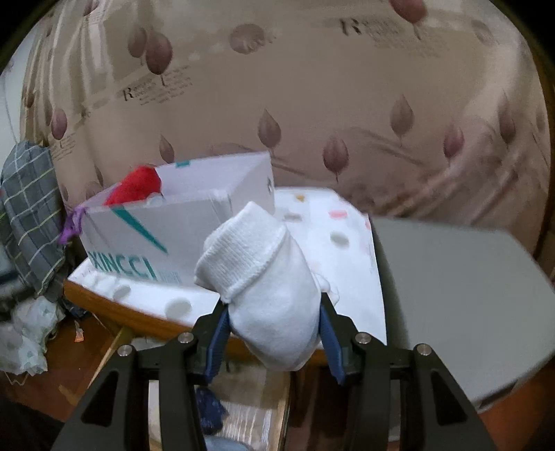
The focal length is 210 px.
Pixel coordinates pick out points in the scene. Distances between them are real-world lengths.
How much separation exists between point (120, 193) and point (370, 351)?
33.2 centimetres

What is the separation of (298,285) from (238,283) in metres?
0.029

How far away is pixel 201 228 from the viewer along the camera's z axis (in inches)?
7.50

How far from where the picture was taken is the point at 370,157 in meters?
0.404

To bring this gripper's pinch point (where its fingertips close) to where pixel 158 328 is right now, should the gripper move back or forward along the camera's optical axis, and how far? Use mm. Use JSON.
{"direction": "forward", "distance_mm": 65}

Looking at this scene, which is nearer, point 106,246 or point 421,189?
point 106,246

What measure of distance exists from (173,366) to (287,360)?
6.2cm

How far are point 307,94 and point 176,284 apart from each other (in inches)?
16.19

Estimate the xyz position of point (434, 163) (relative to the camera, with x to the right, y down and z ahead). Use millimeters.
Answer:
(357, -169, 352)

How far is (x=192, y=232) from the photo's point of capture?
19.3 centimetres

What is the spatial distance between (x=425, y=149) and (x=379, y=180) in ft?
0.451

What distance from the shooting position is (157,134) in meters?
0.461

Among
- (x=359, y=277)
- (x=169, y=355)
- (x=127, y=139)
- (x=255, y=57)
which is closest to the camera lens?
(x=169, y=355)

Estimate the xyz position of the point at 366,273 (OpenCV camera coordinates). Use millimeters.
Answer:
(122, 45, 263)

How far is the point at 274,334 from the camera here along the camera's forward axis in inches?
3.74

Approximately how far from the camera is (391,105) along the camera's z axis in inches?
12.42

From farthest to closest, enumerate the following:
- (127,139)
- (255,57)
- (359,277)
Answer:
(127,139)
(255,57)
(359,277)

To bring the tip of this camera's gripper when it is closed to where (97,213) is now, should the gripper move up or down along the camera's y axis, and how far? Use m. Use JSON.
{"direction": "up", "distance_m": 0.069}

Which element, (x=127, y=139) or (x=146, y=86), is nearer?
(x=146, y=86)

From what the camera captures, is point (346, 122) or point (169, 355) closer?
point (169, 355)

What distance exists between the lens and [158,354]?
0.068 meters

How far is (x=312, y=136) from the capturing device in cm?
41.2

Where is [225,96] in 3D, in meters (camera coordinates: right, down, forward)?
(-0.108, -0.318, 0.387)

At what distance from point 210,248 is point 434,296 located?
290 millimetres

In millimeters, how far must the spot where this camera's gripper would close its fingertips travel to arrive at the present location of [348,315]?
108

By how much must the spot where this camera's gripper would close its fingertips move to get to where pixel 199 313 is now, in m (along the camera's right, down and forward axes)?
(-0.078, 0.039, 0.073)

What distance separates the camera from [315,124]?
0.393 m
